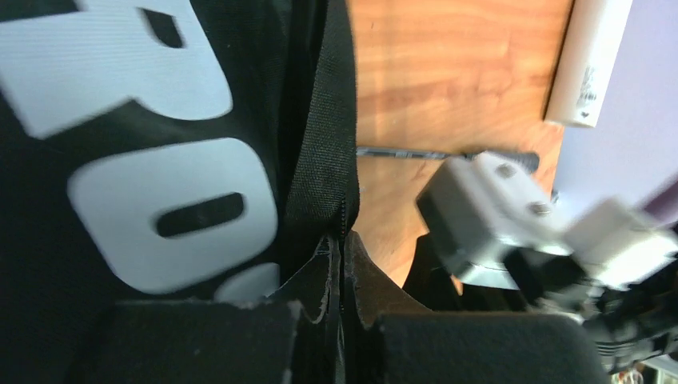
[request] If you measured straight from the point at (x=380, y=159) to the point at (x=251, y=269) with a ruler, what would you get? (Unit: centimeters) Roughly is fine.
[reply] around 12 centimeters
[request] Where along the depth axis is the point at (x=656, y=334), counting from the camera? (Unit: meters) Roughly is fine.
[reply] around 0.15 meters
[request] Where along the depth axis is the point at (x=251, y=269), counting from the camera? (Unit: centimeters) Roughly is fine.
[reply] around 16 centimeters
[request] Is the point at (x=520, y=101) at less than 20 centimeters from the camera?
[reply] no
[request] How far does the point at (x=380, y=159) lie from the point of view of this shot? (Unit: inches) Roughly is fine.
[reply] around 9 inches
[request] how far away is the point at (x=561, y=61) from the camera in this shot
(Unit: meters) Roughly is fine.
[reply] around 0.49 meters
